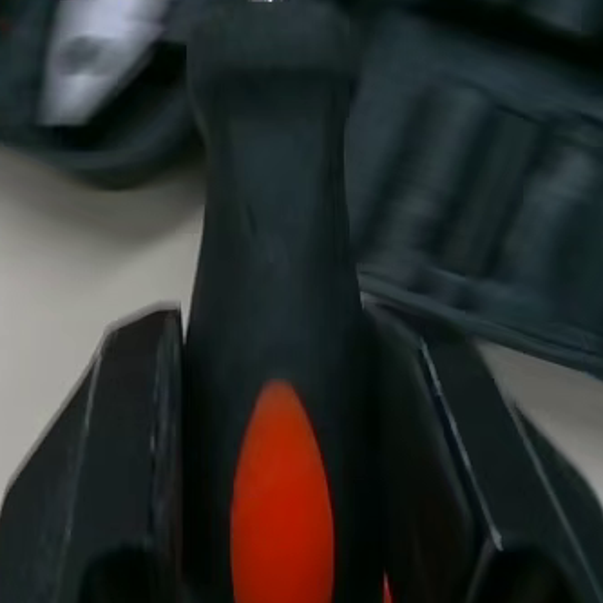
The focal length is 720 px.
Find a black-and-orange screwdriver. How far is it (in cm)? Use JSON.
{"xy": [279, 460], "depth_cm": 7.1}
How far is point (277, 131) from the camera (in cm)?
8.4
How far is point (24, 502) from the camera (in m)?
0.06
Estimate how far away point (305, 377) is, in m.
0.07
